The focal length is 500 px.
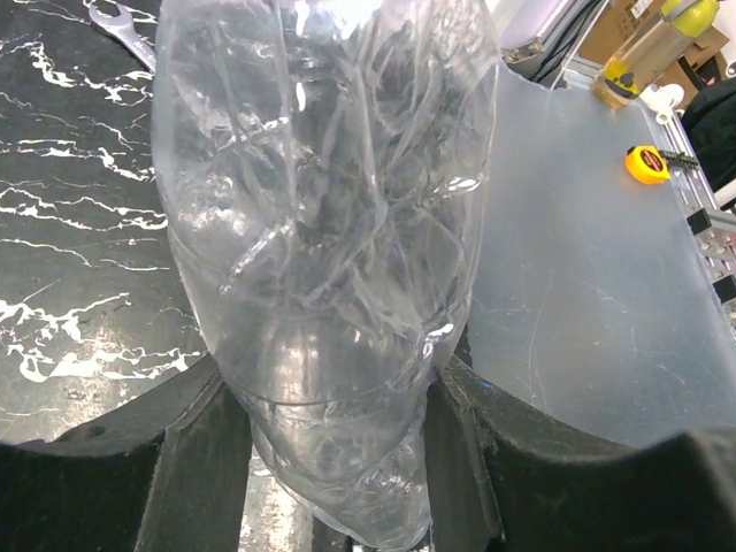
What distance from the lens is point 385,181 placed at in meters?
0.087

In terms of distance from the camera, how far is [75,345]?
353 mm

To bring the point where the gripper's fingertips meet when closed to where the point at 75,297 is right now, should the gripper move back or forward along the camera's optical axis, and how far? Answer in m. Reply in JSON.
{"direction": "forward", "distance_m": 0.220}

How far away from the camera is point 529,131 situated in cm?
69.4

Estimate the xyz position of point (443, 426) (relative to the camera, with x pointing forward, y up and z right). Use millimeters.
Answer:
(99, -30, 15)

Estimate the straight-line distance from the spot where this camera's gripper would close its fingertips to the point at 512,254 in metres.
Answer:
0.450

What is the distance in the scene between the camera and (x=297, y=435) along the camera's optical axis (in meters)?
0.105

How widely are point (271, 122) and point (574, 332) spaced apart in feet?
1.721

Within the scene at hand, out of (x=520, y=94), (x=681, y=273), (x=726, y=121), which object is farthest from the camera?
(x=726, y=121)

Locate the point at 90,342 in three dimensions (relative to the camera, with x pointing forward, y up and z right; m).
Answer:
(0.358, -0.049, -0.207)

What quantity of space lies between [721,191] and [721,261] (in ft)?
1.047

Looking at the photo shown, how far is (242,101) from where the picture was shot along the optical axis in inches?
3.13

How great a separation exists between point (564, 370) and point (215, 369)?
1.551 ft

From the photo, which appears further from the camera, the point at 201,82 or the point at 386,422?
the point at 386,422

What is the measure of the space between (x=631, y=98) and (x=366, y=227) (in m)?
0.861

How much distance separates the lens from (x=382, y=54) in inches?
3.18

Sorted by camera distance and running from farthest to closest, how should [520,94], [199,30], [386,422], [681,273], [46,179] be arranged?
1. [520,94]
2. [681,273]
3. [46,179]
4. [386,422]
5. [199,30]

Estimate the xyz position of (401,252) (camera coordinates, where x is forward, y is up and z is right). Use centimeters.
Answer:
(9.3, 0.4, 0.6)

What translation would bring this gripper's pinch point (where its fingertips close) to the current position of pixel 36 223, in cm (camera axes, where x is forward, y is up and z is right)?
(23.6, 6.1, -25.8)

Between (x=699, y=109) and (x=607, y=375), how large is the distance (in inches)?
34.26

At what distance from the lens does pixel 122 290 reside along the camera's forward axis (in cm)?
38.6

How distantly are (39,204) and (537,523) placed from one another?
0.452m

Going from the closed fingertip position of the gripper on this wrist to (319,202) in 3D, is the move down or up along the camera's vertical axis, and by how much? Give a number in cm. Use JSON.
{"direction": "up", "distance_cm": 3.1}

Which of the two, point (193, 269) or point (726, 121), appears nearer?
point (193, 269)

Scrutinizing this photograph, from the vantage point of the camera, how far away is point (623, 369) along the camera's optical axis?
54.3 cm

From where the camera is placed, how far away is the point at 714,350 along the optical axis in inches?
24.21

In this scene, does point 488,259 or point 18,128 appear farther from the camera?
point 488,259
